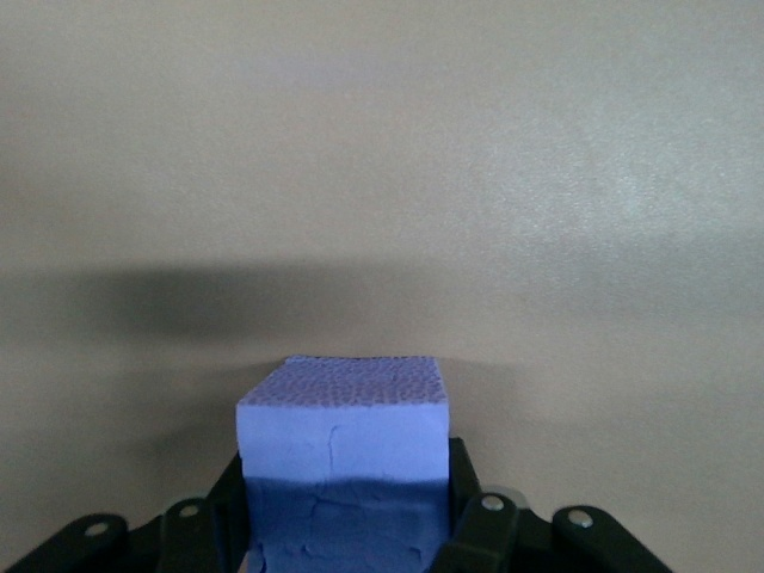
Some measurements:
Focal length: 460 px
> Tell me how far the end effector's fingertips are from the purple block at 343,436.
Something like 1.6 in.
